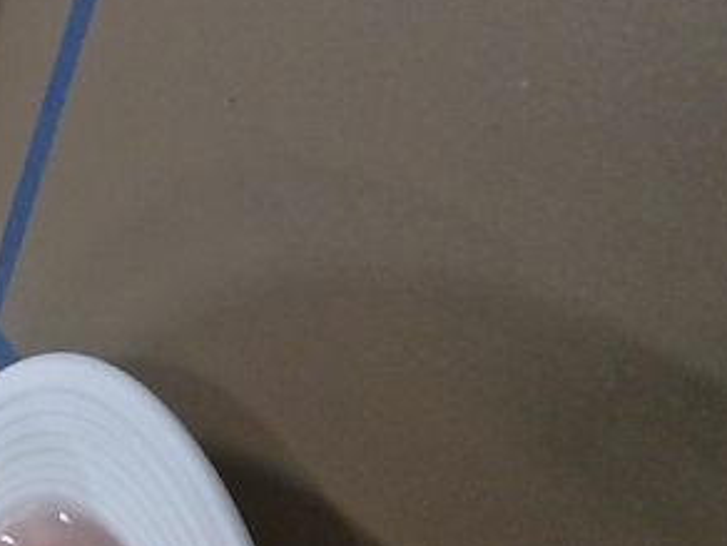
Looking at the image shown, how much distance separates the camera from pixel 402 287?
0.678 ft

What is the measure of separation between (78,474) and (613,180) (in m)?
0.115

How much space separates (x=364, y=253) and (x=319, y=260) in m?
0.012

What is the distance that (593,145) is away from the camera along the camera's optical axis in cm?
18.1

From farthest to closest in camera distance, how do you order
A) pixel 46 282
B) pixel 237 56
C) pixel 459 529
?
pixel 46 282
pixel 237 56
pixel 459 529

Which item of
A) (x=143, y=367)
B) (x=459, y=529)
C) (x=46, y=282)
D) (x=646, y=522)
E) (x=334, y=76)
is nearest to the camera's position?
(x=646, y=522)

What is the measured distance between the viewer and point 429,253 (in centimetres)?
20.3

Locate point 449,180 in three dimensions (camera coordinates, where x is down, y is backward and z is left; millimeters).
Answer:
(-16, -201, -15)

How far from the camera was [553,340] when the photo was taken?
0.603ft

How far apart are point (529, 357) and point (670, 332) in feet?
0.083

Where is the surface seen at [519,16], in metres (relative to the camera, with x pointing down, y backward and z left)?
(-0.042, -0.191, -0.025)

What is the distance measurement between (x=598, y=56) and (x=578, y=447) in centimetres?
5.9

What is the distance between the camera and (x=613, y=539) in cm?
17.4

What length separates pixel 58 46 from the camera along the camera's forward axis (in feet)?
0.957

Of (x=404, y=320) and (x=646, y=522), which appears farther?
(x=404, y=320)

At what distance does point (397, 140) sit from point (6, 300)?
148 millimetres

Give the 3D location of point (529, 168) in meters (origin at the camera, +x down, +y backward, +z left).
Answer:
(-0.017, -0.189, -0.026)

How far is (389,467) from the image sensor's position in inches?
8.07

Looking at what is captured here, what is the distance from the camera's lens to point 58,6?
0.956ft

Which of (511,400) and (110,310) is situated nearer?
(511,400)

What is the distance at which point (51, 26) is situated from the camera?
29.4 cm

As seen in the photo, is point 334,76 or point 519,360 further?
point 334,76
